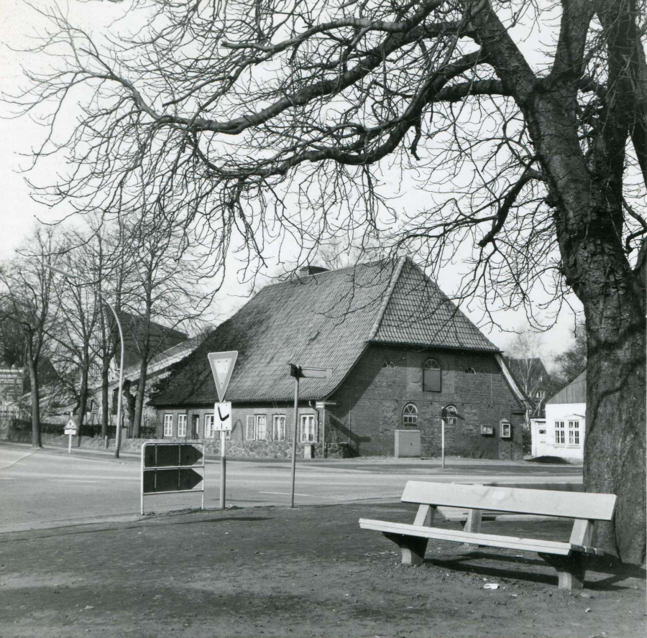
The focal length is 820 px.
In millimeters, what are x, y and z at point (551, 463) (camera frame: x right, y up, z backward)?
(12143, -7692, -43906)

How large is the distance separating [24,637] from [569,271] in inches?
224

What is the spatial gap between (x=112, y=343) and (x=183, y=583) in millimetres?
41191

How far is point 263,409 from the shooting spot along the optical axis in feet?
125

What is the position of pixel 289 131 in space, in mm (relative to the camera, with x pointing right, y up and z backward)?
(-361, 1987, -8695)

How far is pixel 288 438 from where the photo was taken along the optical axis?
119 feet

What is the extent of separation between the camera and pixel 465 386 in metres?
38.8

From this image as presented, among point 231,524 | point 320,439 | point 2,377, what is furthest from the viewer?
point 2,377

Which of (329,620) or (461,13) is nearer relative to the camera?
(329,620)

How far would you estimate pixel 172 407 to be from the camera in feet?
151

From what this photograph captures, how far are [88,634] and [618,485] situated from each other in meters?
4.72

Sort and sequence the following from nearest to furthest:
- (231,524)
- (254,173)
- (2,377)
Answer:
(254,173)
(231,524)
(2,377)

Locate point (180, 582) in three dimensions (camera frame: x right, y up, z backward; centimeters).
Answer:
(-115, -212, -662)

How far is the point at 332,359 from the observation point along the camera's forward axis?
36.4 metres

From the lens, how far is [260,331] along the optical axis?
4381 cm

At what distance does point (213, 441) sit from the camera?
4103cm

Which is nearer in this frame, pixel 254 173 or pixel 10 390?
pixel 254 173

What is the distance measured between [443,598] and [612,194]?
445cm

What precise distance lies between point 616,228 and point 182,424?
3924 centimetres

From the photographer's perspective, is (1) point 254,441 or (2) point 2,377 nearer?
(1) point 254,441

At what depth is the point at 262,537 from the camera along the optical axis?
9.31 meters

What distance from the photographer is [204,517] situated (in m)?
11.4

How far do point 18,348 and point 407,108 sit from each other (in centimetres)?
5675
